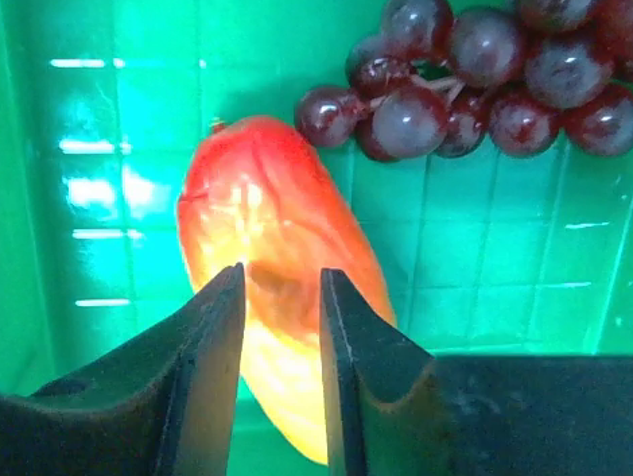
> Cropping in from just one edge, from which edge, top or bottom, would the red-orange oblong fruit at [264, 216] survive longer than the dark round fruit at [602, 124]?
top
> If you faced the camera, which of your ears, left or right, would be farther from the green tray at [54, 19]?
left
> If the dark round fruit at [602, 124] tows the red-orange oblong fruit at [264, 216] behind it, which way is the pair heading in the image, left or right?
right
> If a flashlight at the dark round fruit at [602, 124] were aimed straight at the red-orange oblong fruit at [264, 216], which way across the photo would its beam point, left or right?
left
